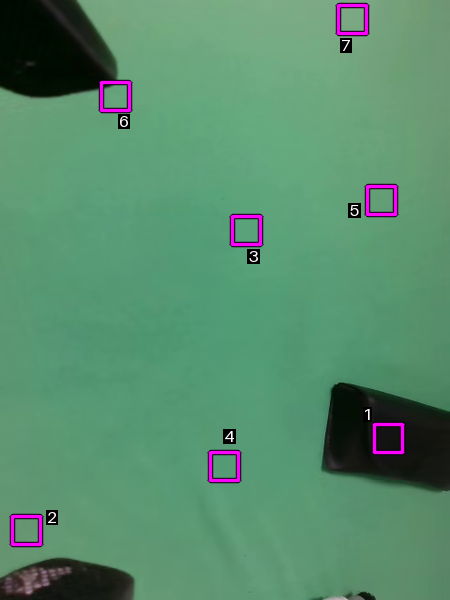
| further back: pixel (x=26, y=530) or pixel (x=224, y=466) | Pixel (x=224, y=466). |
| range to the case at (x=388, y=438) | 406 millimeters. |
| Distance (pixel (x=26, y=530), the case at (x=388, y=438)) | 244 millimeters. |
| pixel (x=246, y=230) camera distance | 379 millimeters. |
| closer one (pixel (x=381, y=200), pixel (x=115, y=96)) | Pixel (x=115, y=96). |
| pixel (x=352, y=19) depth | 405 millimeters. |
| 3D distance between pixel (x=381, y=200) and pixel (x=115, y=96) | 206 millimeters. |
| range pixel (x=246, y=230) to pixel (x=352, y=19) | 171 millimeters. |
